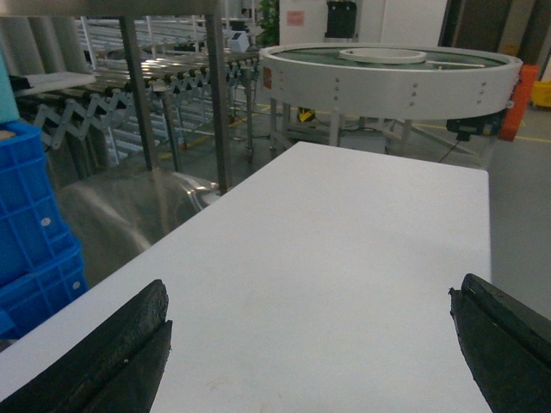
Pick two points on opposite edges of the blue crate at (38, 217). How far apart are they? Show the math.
Actual size ~ 17.0 cm
Edges: (38, 129), (38, 268)
Size in pixels = 268 - 129 = 139 px
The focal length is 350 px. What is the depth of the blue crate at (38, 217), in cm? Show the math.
Depth = focal length * actual size / size in pixels = 350 * 17.0 / 139 = 42.8 cm
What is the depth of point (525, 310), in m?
0.08
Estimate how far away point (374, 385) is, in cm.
34.9
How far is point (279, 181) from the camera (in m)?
0.78
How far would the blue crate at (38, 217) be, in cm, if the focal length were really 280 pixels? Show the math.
Depth = focal length * actual size / size in pixels = 280 * 17.0 / 139 = 34.2 cm
